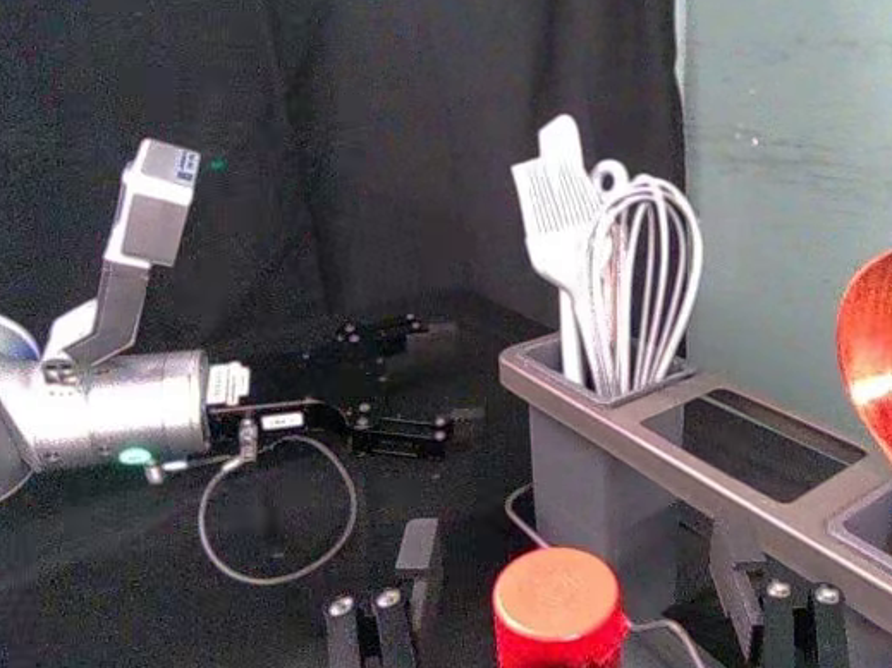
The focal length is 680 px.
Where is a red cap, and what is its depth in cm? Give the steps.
Location: (557, 612)
Opposite edges: (493, 622), (623, 603)
Size in the image = sqrt((623 - 493)^2 + (622 - 603)^2) = 131 px
Real size ≈ 2.9 cm
Depth = focal length * real size / size in the image = 680 * 2.9 / 131 = 15.1 cm
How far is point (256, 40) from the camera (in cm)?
70.8
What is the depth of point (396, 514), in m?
0.45
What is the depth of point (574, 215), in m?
0.28
